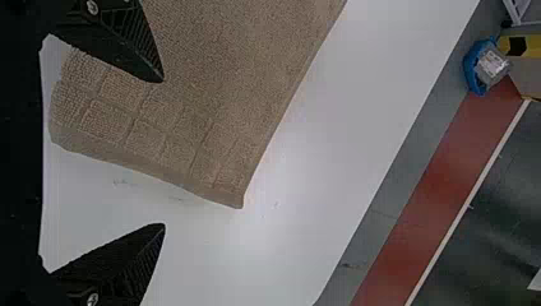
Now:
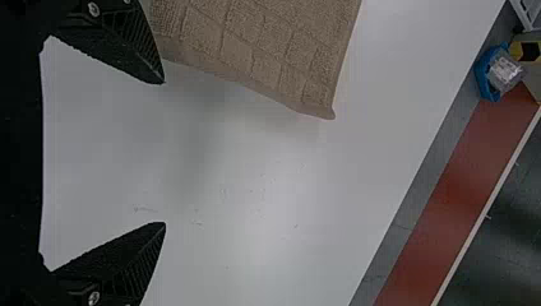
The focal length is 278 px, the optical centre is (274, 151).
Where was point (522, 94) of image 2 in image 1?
[507, 88]
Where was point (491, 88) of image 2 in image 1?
[479, 82]
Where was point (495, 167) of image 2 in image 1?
[479, 159]
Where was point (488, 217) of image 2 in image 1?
[470, 207]
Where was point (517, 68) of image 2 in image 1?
[504, 62]
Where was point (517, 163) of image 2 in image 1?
[500, 155]
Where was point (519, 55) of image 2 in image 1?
[507, 49]
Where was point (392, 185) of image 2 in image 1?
[369, 170]
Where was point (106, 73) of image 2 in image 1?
hidden
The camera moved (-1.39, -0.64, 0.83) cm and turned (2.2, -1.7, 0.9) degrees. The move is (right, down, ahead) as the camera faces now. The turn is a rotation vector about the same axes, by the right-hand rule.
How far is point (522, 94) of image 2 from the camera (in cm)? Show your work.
In image 1: (507, 88)
Lens distortion: small
Without the rotation = (507, 88) rotated by (-2.2, 1.7, -0.9) degrees = (518, 94)
Parallax in x = 518 - 522 = -4 px, too small to triangulate
Estimated depth ≈ 212.4 cm
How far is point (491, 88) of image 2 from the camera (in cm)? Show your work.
In image 1: (479, 82)
Lens distortion: small
Without the rotation = (479, 82) rotated by (-2.2, 1.7, -0.9) degrees = (489, 89)
Parallax in x = 489 - 491 = -2 px, too small to triangulate
Estimated depth ≈ 179.5 cm
